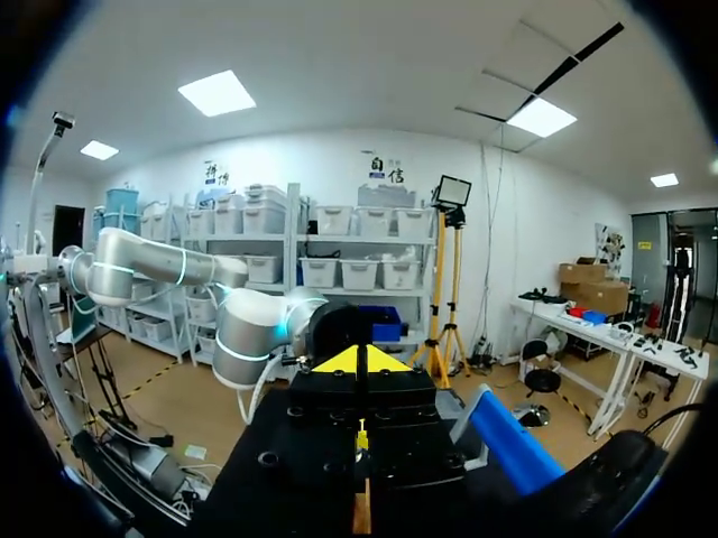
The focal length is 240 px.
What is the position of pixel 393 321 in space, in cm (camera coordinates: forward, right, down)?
(202.8, 25.6, 52.1)

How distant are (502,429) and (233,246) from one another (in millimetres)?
2645

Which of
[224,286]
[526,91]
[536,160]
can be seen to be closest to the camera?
[224,286]

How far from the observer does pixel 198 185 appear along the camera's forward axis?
2.30 m

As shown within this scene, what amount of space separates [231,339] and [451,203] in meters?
1.71

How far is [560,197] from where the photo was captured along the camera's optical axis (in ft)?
8.03

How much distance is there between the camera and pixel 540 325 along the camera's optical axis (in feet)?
7.87

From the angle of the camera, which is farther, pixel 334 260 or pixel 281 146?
pixel 281 146

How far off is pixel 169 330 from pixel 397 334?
2.74 metres

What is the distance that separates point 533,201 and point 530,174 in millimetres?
375

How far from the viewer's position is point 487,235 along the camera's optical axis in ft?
7.93

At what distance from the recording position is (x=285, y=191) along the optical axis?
7.643ft

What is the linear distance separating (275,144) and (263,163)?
264 millimetres

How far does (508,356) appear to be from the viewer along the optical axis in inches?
90.72

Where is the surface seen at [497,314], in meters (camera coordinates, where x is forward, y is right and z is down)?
(2.465, 1.596, 0.629)

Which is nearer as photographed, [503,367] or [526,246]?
[503,367]

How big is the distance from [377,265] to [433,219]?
59.7cm

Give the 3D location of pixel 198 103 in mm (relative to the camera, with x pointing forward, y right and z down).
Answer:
(1417, -1549, -1477)

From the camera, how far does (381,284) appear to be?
195.4cm

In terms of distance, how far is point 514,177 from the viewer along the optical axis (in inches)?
95.36

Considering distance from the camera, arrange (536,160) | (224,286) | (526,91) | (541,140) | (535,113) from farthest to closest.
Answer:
(536,160)
(541,140)
(535,113)
(526,91)
(224,286)

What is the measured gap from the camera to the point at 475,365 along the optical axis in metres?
2.30

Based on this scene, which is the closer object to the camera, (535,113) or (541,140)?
(535,113)
